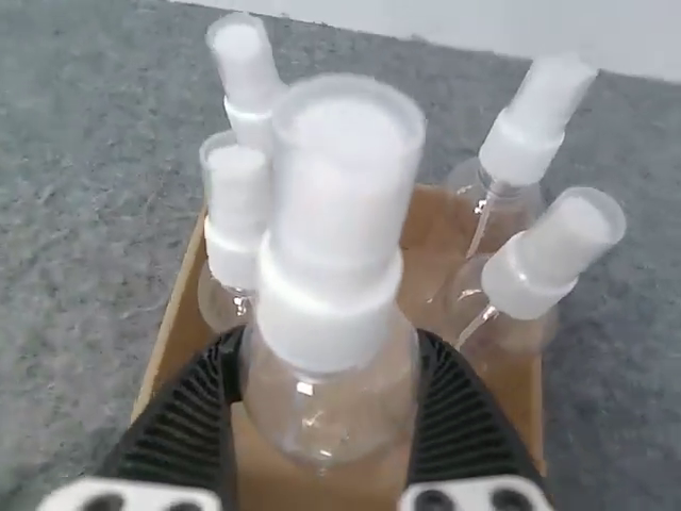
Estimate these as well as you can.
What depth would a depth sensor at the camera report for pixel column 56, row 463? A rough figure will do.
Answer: approx. 22 cm
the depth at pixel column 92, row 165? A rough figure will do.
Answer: approx. 30 cm
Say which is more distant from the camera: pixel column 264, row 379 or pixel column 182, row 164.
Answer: pixel column 182, row 164
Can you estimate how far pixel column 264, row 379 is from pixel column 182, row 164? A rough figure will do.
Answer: approx. 23 cm
